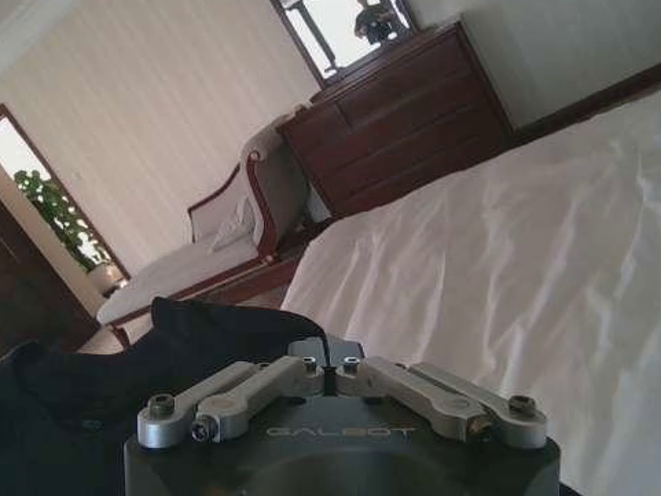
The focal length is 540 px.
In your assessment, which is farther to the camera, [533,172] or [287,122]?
[287,122]

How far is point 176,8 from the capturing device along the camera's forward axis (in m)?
3.276

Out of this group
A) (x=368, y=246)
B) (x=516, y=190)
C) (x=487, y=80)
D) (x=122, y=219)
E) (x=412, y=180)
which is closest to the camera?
(x=516, y=190)

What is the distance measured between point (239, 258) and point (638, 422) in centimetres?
270.5

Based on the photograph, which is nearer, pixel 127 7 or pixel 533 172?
pixel 533 172

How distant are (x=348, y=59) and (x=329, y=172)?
717mm

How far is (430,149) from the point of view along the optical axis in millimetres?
2897

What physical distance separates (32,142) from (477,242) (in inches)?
154.84

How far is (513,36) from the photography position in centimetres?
298.5

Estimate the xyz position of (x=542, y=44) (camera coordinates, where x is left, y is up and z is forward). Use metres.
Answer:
(-1.163, 1.122, 2.975)

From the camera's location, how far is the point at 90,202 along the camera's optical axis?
13.425ft

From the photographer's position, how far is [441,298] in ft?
3.224

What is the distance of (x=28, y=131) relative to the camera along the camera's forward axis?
3916 mm

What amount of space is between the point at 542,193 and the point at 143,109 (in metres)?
3.157

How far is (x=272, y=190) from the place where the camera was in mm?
3062

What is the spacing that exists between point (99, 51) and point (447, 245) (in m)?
3.257

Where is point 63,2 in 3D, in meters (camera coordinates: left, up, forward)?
(1.769, 1.636, 3.377)

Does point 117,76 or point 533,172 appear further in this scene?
point 117,76

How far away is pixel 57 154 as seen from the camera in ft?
12.986

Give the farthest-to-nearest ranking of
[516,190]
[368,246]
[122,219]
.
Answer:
[122,219], [368,246], [516,190]

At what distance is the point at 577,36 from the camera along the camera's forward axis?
2919mm

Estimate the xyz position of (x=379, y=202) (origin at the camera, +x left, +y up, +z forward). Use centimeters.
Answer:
(-27.9, 26.0, 309.2)

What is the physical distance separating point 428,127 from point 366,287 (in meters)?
1.858
